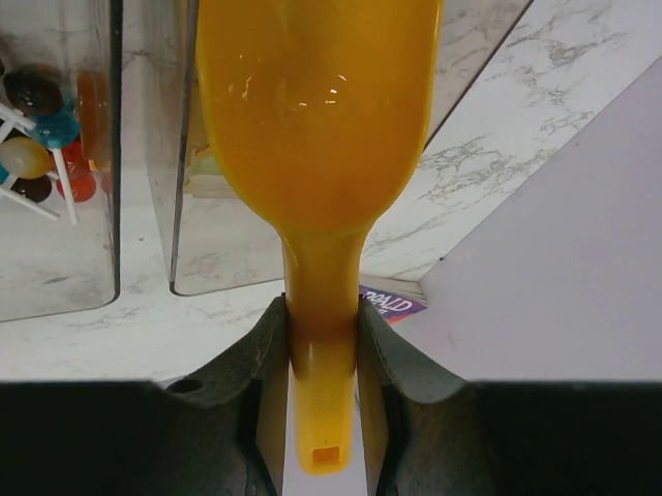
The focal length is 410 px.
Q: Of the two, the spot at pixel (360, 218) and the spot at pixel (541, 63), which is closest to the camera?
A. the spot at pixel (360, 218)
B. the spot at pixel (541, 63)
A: A
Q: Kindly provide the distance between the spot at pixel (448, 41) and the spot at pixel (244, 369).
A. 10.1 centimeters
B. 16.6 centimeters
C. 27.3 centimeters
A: B
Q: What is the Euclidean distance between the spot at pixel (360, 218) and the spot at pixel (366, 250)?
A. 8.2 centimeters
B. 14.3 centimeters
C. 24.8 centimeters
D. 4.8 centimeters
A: C
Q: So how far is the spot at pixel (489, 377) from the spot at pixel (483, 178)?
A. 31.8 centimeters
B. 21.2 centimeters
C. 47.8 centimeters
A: B
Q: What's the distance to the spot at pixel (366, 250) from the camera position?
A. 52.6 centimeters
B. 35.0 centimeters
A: B
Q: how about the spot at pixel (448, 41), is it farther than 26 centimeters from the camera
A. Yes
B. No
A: B
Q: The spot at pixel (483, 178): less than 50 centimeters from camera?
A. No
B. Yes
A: B
